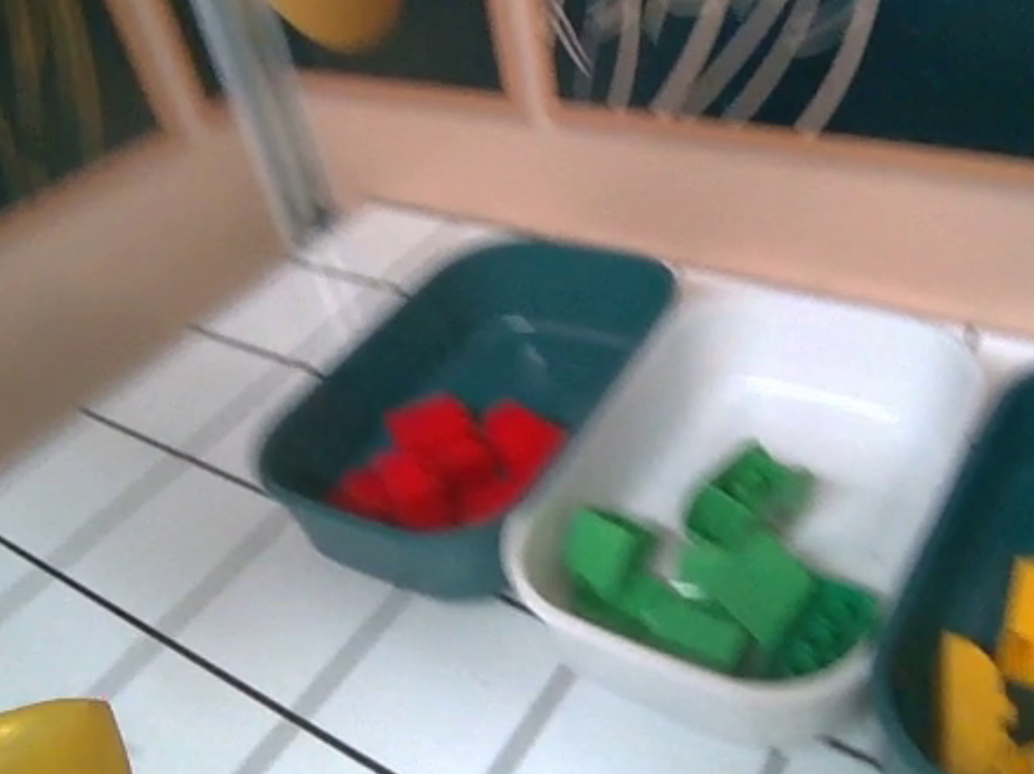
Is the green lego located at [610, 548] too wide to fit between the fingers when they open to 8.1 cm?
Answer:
no
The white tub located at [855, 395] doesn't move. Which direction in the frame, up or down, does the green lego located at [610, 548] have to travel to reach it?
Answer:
up
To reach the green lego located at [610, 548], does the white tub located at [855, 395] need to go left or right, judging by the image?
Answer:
left
